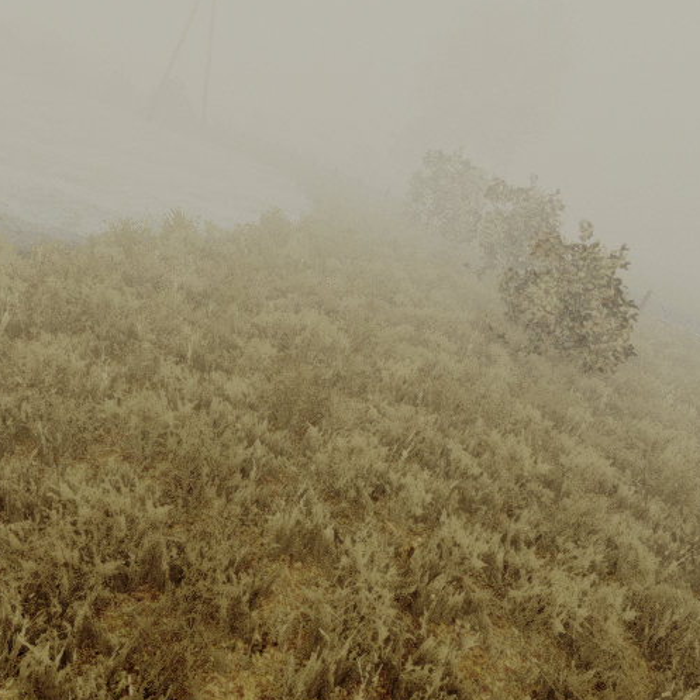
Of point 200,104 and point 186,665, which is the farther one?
point 200,104

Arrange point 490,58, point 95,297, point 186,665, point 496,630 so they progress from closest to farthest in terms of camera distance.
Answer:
1. point 186,665
2. point 496,630
3. point 95,297
4. point 490,58

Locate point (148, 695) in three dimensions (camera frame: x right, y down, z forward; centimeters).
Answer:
(-105, 181, 244)

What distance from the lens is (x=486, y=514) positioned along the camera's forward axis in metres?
4.26

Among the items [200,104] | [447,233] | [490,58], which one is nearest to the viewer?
[447,233]

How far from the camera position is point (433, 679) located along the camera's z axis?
257 centimetres

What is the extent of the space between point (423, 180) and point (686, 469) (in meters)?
15.8

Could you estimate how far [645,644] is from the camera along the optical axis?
11.3 ft

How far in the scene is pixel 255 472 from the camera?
4.05m

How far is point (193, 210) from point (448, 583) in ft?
40.2

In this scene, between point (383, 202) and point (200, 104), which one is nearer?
point (383, 202)

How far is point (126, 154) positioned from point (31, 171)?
24.3 ft

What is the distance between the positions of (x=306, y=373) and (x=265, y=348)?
94cm

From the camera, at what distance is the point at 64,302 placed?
484 centimetres

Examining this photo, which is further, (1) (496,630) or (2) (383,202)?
(2) (383,202)

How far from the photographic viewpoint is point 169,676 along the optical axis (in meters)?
2.38

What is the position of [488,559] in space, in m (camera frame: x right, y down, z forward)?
(1.16, 1.75, 3.74)

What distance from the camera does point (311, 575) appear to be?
3.34 metres

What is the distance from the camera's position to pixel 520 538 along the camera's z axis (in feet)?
13.1

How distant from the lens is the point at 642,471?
6.05 m
